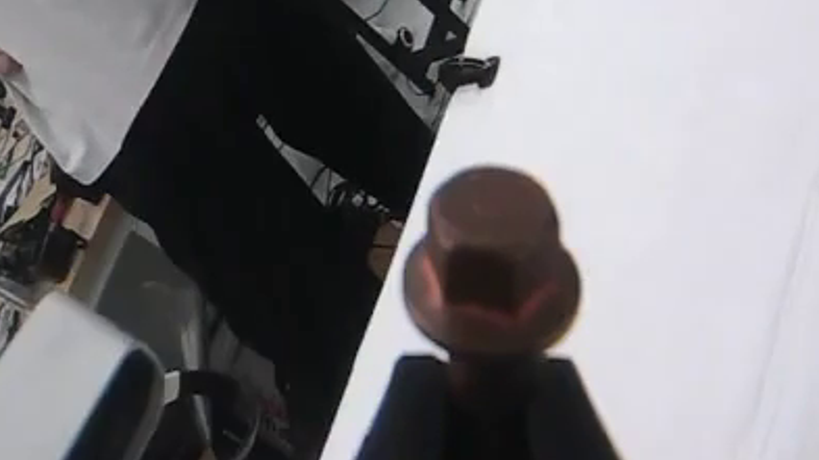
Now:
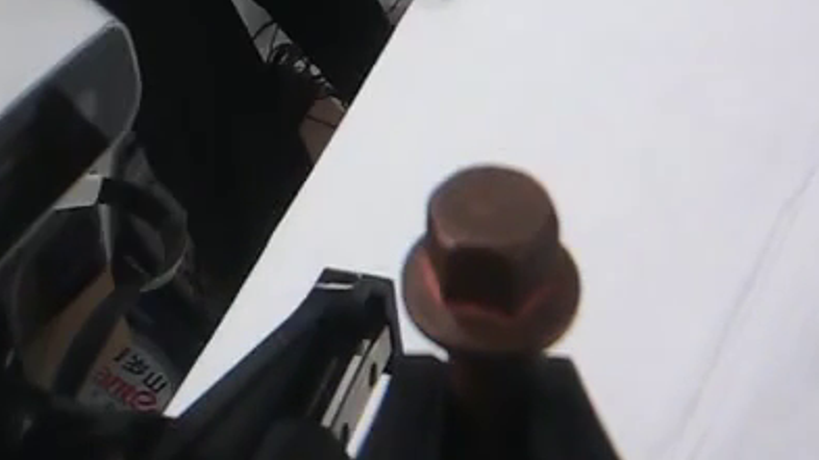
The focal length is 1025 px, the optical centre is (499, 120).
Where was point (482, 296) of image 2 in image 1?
moved
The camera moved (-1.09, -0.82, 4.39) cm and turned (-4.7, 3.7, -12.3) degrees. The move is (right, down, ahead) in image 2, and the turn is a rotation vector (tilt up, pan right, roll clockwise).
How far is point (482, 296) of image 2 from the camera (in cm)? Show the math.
In image 1: it moved, so can't triangulate
Depth: about 9.1 cm
